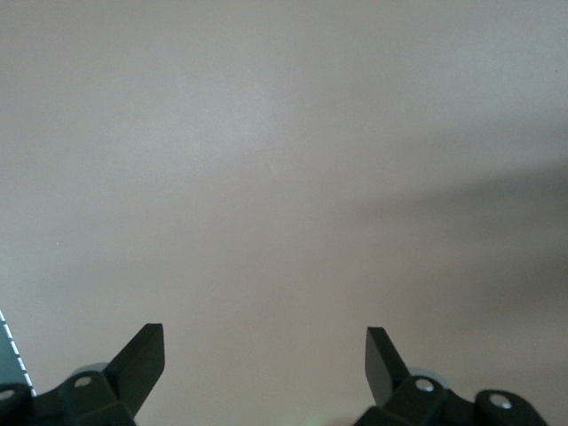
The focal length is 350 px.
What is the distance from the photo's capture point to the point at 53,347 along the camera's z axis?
0.696 meters

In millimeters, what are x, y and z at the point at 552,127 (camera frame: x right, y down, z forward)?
(387, -130, 496)

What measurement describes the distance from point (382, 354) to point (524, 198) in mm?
524

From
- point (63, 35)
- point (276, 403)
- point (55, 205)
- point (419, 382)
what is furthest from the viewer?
point (276, 403)

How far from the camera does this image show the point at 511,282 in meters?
0.556

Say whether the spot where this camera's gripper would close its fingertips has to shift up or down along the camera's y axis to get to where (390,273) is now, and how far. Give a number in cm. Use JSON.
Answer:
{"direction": "down", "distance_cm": 3.3}

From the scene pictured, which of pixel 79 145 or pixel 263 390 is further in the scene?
pixel 263 390

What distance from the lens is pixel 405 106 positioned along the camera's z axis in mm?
514

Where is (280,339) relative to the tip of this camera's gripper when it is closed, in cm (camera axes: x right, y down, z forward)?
(0.0, 16.3, 46.7)

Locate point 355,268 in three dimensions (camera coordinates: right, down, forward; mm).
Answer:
(116, 87, 582)

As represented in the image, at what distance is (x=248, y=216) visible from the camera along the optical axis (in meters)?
0.583

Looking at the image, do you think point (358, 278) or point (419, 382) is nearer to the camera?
point (419, 382)

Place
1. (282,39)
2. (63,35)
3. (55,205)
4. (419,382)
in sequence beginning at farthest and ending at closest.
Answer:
(55,205), (63,35), (282,39), (419,382)

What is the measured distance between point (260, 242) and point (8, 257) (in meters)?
0.498

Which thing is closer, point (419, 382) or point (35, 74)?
point (419, 382)

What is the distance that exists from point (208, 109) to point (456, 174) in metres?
0.402

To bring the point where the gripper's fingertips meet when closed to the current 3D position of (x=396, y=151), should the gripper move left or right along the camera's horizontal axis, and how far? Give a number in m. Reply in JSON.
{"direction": "right", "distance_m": 0.179}

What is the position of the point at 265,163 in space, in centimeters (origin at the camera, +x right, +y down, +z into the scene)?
(-3.4, -8.6, 55.9)

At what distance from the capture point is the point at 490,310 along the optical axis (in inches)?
22.50

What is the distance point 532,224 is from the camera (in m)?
0.531

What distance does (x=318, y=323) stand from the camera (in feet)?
2.015

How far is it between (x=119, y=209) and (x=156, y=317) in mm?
215

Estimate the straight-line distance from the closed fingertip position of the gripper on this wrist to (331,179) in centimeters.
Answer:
41.5

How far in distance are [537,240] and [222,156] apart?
518 mm

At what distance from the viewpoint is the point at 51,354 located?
701 millimetres

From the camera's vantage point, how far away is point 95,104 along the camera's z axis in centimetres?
56.9

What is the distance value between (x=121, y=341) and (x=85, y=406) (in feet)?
2.189
